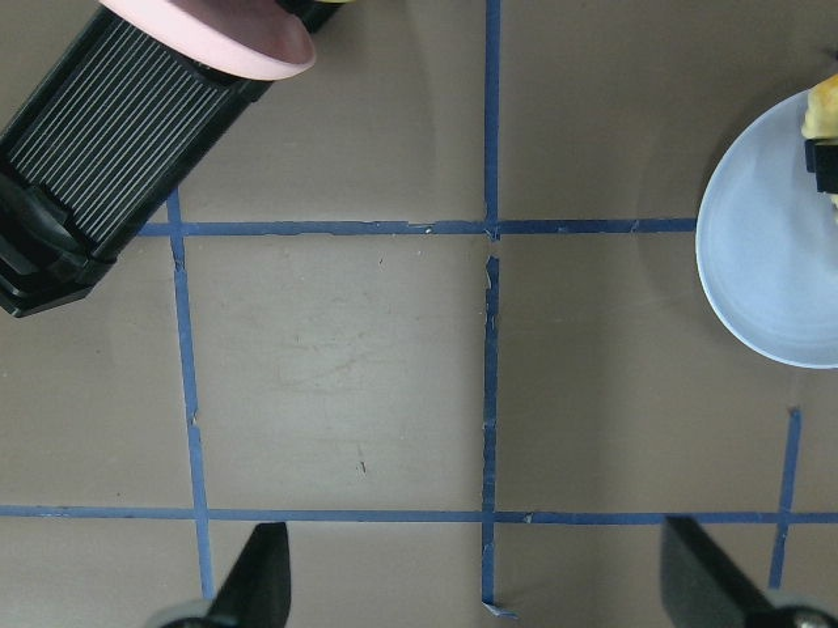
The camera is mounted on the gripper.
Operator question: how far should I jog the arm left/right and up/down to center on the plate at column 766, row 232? right 0.236 meters / up 0.086 meters
